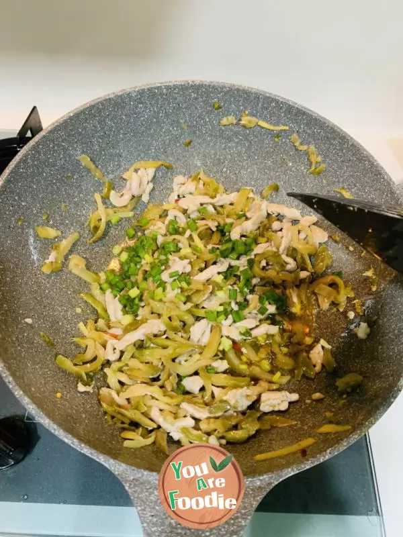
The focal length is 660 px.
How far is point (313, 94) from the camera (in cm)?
58.1
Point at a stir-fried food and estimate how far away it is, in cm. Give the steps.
Position in the image: (203, 312)
Edges: (131, 446), (265, 202)
Apparent size = √((265 − 131)² + (446 − 202)²) = 278 px
Real size ≈ 20.0 cm
Distance from the camera = focal length × real size / apparent size = 660 × 20.0 / 278 = 47.5 cm
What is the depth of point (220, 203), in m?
0.511
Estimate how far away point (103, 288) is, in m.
0.480
